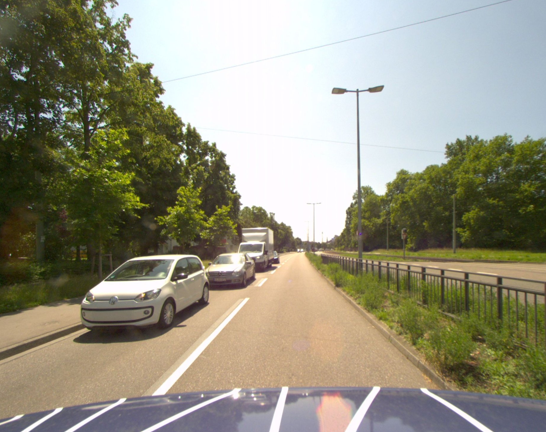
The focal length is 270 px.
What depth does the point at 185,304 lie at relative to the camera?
620cm

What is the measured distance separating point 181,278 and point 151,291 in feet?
4.35

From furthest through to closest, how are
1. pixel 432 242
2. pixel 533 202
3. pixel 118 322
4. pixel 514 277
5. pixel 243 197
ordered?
pixel 432 242 > pixel 533 202 > pixel 243 197 > pixel 514 277 > pixel 118 322

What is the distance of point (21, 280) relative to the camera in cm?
1187

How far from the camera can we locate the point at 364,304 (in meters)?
5.81

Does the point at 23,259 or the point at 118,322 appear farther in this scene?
the point at 23,259

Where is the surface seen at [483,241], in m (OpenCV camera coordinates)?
(41.26, 4.93, 50.79)

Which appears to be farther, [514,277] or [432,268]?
[432,268]

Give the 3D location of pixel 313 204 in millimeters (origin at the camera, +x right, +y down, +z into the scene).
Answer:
(6475, -1682, 42976)

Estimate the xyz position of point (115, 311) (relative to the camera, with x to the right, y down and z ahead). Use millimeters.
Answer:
(-2832, 1731, 4837)

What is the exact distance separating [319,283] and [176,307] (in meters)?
7.87

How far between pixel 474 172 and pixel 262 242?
5638 cm

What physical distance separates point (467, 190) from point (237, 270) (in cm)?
5978

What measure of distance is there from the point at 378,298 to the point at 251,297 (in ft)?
14.7

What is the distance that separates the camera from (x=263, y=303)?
26.4 feet

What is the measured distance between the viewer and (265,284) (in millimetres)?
12408

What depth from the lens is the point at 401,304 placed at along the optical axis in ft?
19.8

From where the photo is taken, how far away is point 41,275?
12564mm

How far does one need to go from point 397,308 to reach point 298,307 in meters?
2.66

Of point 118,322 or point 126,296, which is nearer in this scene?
point 118,322

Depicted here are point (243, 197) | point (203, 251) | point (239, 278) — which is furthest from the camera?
point (243, 197)

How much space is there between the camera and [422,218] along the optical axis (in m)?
63.2

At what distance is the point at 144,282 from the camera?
276 inches
